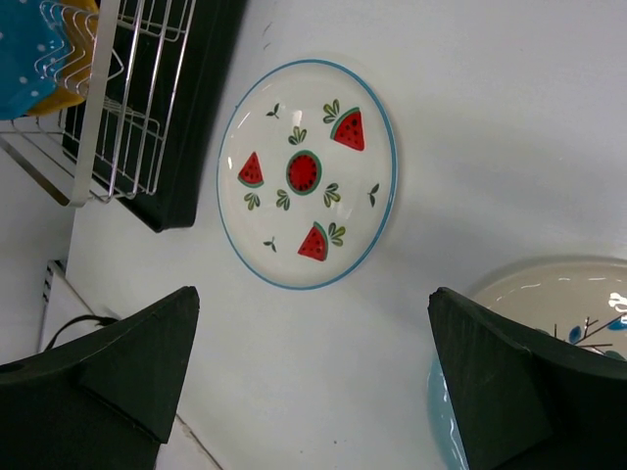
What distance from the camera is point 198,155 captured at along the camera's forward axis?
0.43 meters

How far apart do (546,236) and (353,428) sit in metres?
0.23

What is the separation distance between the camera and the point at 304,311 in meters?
0.37

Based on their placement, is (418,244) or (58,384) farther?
(418,244)

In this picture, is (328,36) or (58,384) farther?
(328,36)

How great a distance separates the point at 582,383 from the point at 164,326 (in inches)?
4.13

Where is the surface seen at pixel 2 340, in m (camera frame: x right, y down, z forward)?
(-0.622, 0.197, 0.745)

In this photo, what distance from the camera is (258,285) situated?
0.40m

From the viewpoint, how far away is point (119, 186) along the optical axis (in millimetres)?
475

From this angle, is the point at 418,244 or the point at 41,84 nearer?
the point at 418,244

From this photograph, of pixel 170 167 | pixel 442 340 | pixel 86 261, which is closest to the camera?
pixel 442 340

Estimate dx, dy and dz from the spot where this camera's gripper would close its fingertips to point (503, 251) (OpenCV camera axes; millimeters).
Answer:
(126, -14, 111)

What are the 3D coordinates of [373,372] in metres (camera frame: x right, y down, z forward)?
(0.045, 0.112, 0.326)

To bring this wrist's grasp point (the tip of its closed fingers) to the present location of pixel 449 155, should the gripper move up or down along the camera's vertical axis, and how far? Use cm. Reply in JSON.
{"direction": "up", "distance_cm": 8.3}

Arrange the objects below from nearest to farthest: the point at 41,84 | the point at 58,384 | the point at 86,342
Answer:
the point at 58,384 < the point at 86,342 < the point at 41,84

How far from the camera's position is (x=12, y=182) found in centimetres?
63.7

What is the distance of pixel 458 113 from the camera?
27.3 cm

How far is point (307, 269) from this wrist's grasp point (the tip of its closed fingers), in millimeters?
204

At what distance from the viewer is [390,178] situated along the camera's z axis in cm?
29.7

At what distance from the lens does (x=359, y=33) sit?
0.32 m

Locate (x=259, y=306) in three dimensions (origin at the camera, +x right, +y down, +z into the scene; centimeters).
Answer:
(-6.4, 7.0, 40.4)

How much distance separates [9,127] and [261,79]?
0.48 meters

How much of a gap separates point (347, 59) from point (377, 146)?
8.5 cm

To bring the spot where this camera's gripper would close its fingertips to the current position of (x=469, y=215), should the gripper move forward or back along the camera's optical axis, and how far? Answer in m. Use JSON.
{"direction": "forward", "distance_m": 0.124}

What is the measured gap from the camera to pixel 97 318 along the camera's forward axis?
623mm

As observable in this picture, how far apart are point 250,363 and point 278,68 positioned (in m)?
0.30

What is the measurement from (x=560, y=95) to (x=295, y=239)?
23.1 centimetres
